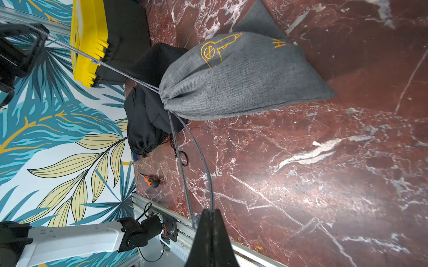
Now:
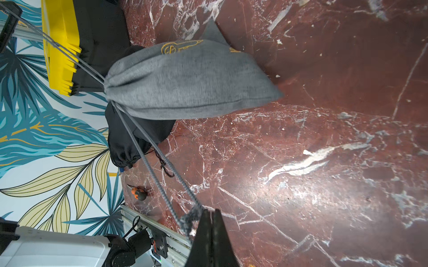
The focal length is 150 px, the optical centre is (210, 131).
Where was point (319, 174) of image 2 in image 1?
[326, 163]
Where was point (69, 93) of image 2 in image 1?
[91, 85]
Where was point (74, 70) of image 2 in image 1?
[99, 63]
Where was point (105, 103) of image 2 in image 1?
[122, 96]
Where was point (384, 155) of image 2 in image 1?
[385, 146]
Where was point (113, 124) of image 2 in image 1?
[133, 114]
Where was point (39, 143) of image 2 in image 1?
[62, 130]
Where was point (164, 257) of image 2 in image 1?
[174, 240]
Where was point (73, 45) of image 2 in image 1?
[102, 40]
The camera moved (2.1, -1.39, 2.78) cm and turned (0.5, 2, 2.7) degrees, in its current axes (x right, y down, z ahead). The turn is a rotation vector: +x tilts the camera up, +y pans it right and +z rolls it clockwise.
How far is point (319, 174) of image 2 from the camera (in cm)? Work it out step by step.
In image 1: (326, 163)
Lens distortion: small
Without the rotation = (326, 163) rotated by (-0.5, -2, -2.7) degrees = (319, 158)
Disparity in y = 158 - 174 = -16 px
Pixels from centre = 158 - 131 = 27 px
Depth = (focal length * move down - pixels from centre * move ahead) / disparity = (150 * (-1.39) - 27 * 2.78) / (-16) = (-208.5 - 75.06) / (-16) = -283.56 / (-16) = 17.7 cm
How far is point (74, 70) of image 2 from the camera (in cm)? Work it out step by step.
In image 1: (99, 63)
Lens distortion: small, but non-square pixels can throw off triangulation
Depth by eye: about 45.3 cm
